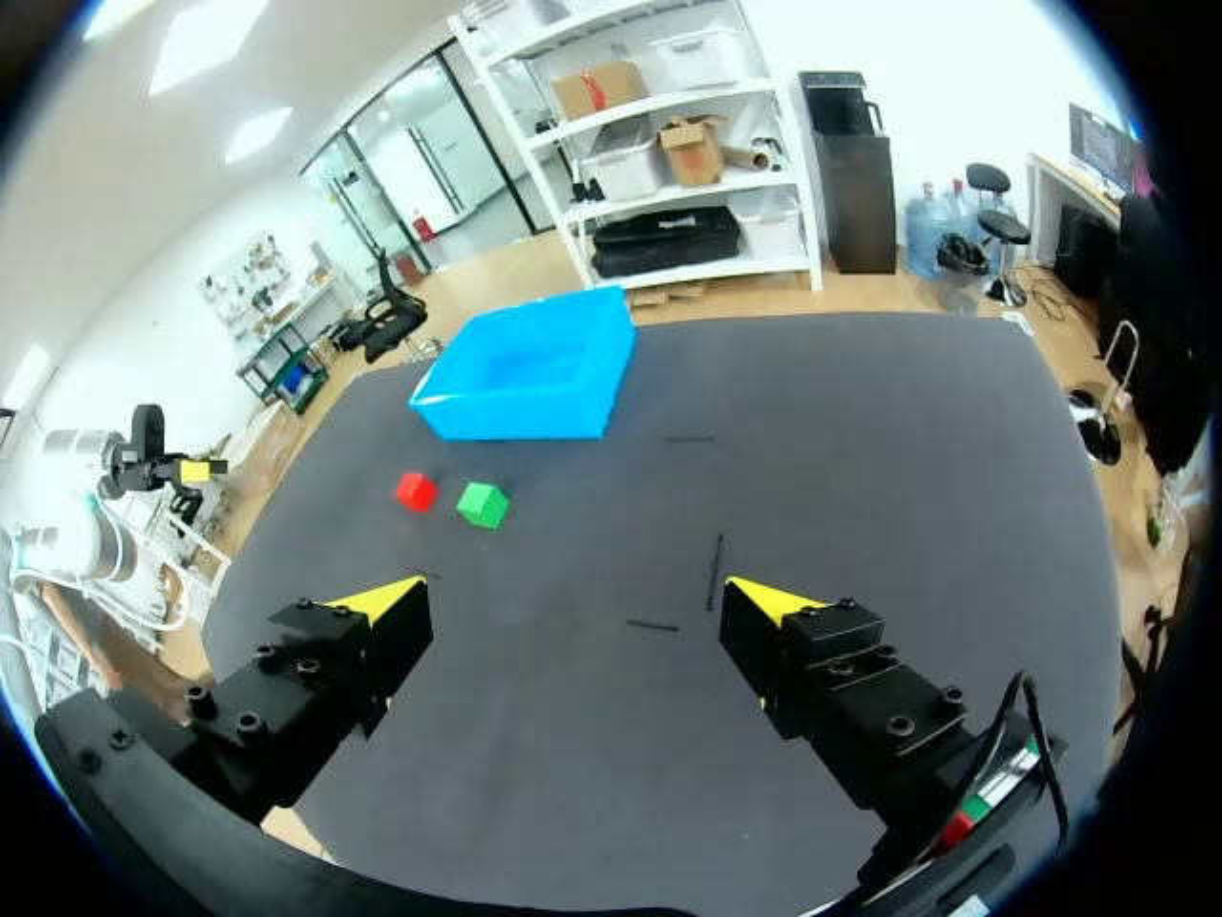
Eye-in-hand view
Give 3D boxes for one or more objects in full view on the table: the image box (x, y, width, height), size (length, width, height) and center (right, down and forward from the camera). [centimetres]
green cube: [456, 483, 54, 46]; [3.9, 3.3, 2.7]; [-11.4, 4.7, 36.0] cm

